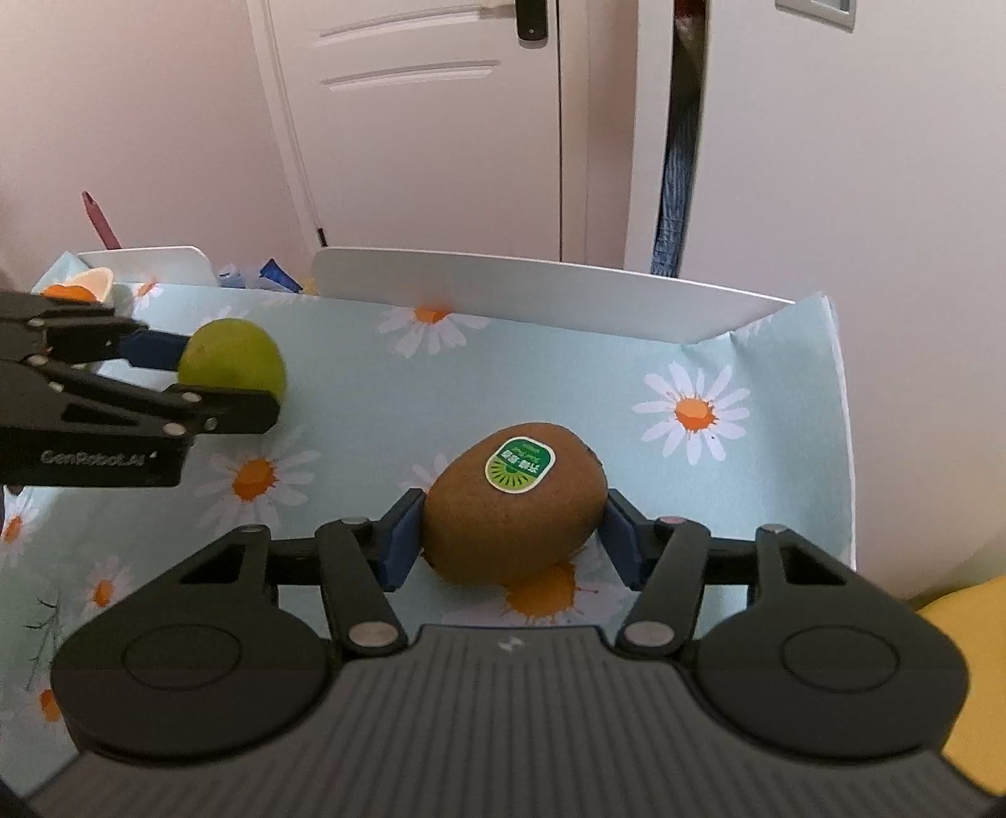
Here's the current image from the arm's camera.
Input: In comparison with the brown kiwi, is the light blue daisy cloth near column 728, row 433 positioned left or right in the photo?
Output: right
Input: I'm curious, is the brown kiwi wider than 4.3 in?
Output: no
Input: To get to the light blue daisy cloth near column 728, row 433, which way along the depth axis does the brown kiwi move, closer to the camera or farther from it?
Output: farther
